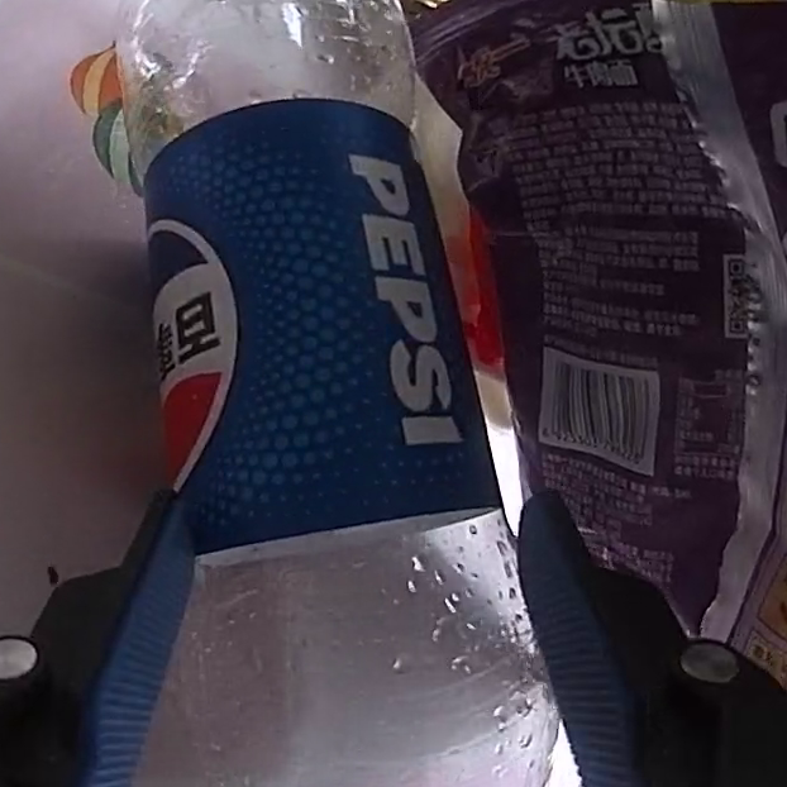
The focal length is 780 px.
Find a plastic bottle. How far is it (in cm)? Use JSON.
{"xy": [370, 710], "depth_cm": 10.7}
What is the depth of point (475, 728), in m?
0.109
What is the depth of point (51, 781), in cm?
6.3
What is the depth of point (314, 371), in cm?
11.8
